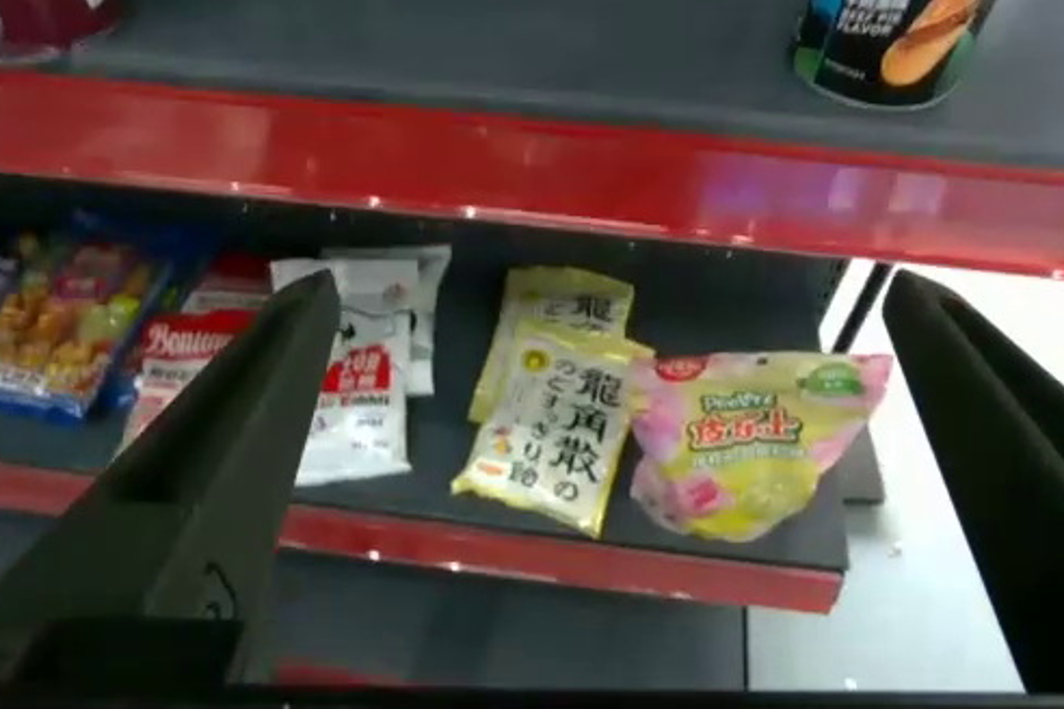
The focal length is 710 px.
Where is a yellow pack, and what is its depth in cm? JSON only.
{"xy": [552, 431], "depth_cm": 63.3}
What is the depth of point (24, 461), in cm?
63.2
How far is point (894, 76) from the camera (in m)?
0.255
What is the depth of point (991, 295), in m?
1.454
